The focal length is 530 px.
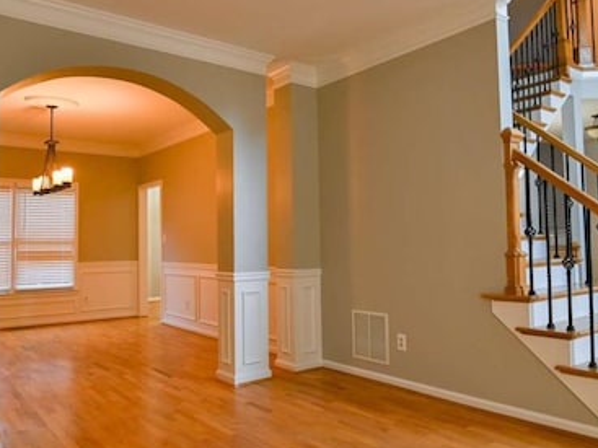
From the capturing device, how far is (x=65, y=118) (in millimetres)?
6473

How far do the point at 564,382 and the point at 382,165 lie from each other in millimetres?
2076

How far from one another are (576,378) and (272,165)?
11.5 feet

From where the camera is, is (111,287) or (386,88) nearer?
(386,88)

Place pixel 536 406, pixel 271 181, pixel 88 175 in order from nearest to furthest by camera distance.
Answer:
pixel 536 406 < pixel 271 181 < pixel 88 175

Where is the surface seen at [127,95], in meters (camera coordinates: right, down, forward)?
(-1.84, -1.38, 5.59)

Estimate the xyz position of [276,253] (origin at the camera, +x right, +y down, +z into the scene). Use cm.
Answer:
(-23, 30, 533)

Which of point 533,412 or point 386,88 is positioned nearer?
point 533,412

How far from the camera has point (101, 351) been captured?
5.64 m

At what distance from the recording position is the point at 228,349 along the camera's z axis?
438 centimetres

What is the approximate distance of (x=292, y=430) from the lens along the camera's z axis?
3.22m

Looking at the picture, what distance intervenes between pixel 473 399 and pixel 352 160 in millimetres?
2152

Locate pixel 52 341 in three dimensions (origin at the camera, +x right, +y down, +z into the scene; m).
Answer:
(-2.95, 1.41, 6.26)

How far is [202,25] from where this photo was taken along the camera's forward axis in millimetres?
3911

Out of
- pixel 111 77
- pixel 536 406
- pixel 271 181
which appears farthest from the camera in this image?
pixel 271 181

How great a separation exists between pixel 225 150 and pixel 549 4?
4202 millimetres

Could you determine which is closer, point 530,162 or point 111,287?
point 530,162

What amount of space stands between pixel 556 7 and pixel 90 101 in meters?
5.35

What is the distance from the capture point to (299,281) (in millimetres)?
4818

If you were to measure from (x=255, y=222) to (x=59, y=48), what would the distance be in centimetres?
200

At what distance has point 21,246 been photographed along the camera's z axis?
7.45 m

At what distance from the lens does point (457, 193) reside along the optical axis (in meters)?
3.85

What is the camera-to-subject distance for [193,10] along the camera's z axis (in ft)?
12.0
